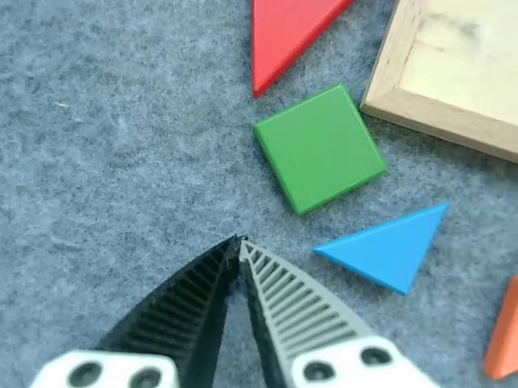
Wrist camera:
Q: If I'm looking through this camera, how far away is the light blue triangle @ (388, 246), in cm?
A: 12.3 centimetres.
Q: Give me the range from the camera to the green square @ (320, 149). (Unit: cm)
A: 12.5 centimetres.
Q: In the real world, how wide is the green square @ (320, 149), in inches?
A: 1.4 inches.
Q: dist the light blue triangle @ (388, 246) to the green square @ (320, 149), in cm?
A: 4.0 centimetres.
